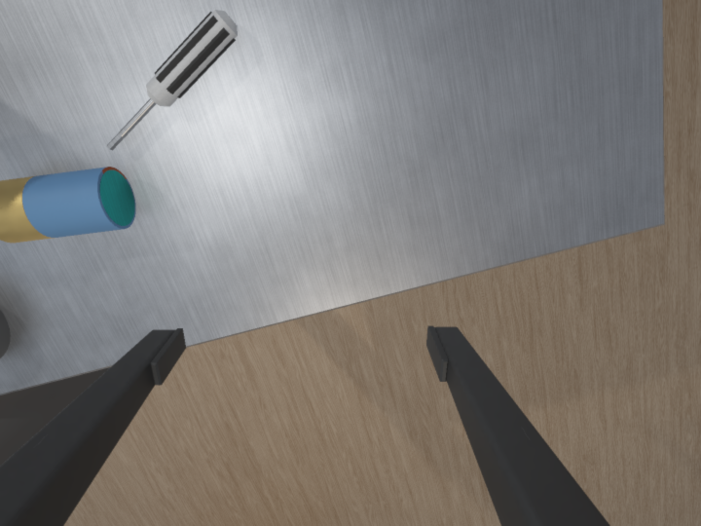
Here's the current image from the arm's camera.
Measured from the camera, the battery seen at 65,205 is 194 mm away.
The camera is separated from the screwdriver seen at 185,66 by 192 mm.
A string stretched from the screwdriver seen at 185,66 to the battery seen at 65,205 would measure 90 mm.
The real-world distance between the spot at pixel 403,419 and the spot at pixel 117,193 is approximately 1217 mm.
